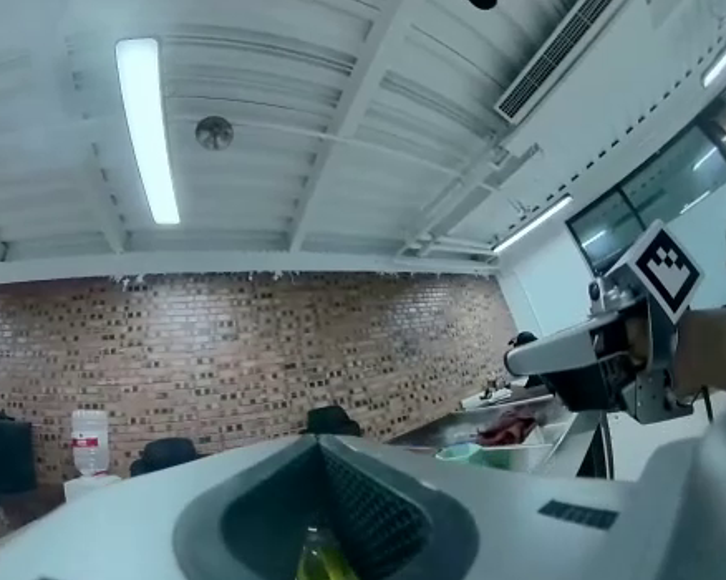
Input: Does the point at (199, 138) lie farther from the camera than the point at (292, 290)? (Y/N)
Output: N
Input: Does the point at (254, 110) lie farther from the camera than the point at (219, 314)? (Y/N)
Output: N
Input: Does the point at (251, 207) lie farther from the camera than the point at (347, 231)? (Y/N)
Output: N
Input: Along the viewing direction, how far away is the point at (271, 239)? Round it.
Output: 11ft
Input: Next, the distance between the point at (347, 231) and the point at (199, 138). Round it.
Output: 8ft
